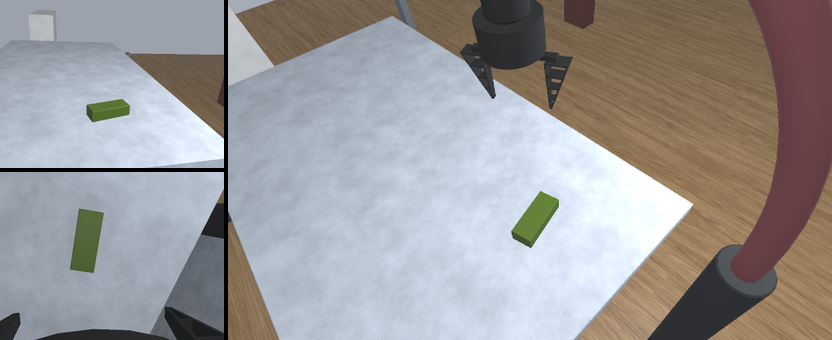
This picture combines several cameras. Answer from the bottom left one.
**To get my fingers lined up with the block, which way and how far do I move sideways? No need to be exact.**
It comes to 6 mm to the left.

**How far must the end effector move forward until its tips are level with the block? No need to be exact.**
267 mm along the approach axis.

